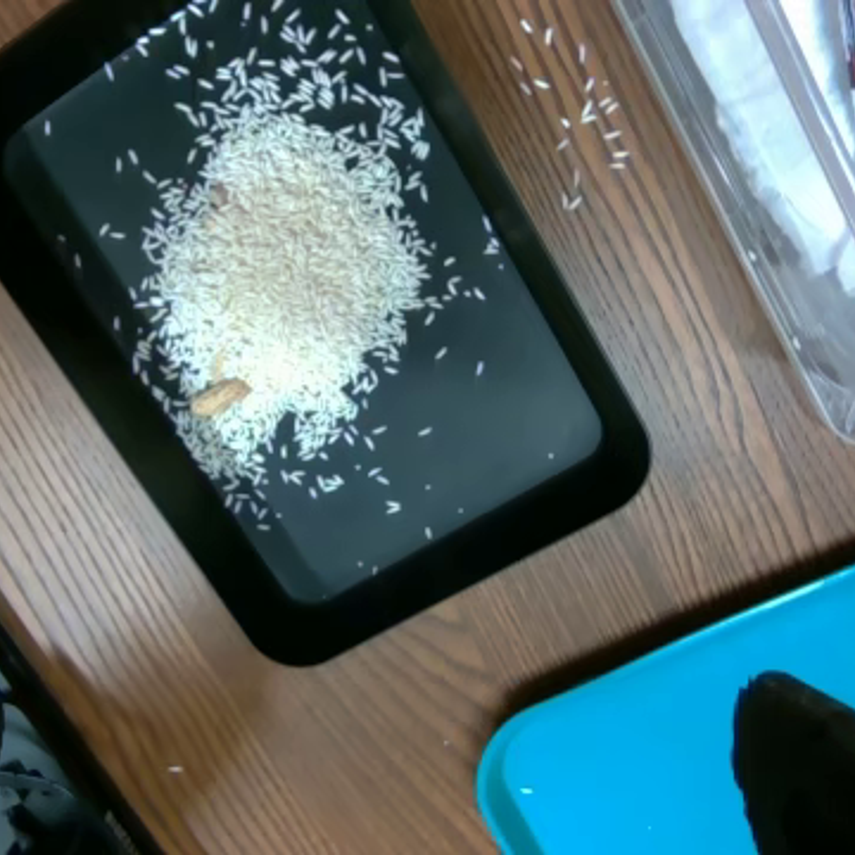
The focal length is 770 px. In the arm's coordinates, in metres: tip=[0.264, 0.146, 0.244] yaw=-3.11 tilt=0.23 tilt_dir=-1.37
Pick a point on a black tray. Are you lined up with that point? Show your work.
Black tray: pixel (528, 464)
Where the gripper would land: (393, 379)
Offset right in the picture ≈ 0.061 m
Offset up in the picture ≈ -0.038 m
Picture right, in the arm's axes = (cos(yaw), sin(yaw)) = (cos(-3.11), sin(-3.11)) = (-1.000, -0.032)
Picture up, in the arm's axes = (-sin(yaw), cos(yaw)) = (0.032, -1.000)
Move = offset right * picture right + offset up * picture up = 0.061 * (-1.000, -0.032) + (-0.038) * (0.032, -1.000) = (-0.062, 0.036) m
New position = tip + move = (0.264, 0.146) + (-0.062, 0.036) = (0.202, 0.182) m
Length of the move = sqrt((-0.062)^2 + 0.036^2) = 0.072 m
Lined up (within 0.02 m)? 0.072 >= 0.02, so no
